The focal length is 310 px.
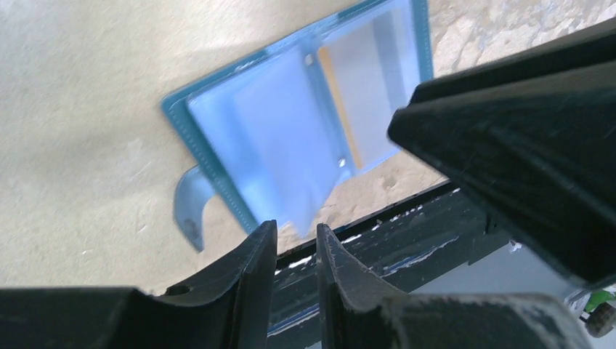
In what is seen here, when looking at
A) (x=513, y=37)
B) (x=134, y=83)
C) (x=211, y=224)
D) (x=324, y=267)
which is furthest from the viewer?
(x=513, y=37)

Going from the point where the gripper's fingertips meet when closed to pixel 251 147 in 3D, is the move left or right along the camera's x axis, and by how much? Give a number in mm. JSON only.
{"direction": "left", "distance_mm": 26}

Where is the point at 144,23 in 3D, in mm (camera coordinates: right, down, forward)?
(-72, -66, 133)

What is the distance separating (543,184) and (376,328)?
3.52 inches

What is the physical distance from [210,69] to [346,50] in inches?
3.01

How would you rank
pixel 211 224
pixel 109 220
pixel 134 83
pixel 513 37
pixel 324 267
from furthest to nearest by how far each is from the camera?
1. pixel 513 37
2. pixel 211 224
3. pixel 109 220
4. pixel 134 83
5. pixel 324 267

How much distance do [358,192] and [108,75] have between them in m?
0.171

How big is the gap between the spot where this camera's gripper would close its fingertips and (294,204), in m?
0.059

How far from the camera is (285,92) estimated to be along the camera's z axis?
0.553 ft

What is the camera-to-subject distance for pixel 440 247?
1.032ft

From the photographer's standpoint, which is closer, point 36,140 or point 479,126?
point 479,126

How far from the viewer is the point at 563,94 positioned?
0.081 m

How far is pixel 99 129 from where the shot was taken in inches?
5.68

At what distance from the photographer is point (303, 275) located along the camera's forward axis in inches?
9.91

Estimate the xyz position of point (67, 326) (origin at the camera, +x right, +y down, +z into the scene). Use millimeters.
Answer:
(-24, 15, 30)

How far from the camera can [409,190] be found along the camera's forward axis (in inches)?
10.41

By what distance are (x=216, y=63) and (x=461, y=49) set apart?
0.166 m

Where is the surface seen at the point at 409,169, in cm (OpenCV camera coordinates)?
(7.8, -0.7, 25.1)

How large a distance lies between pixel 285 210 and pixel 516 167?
0.457 ft

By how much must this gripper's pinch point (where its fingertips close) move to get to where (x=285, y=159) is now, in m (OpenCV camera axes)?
(-0.009, -0.035, 0.039)

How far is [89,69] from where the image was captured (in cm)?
13.2

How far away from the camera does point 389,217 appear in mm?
268

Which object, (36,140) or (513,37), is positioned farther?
(513,37)

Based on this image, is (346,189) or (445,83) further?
(346,189)

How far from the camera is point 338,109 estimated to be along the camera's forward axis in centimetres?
18.8

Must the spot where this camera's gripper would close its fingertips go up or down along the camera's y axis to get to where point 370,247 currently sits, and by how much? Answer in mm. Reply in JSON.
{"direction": "down", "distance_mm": 37}
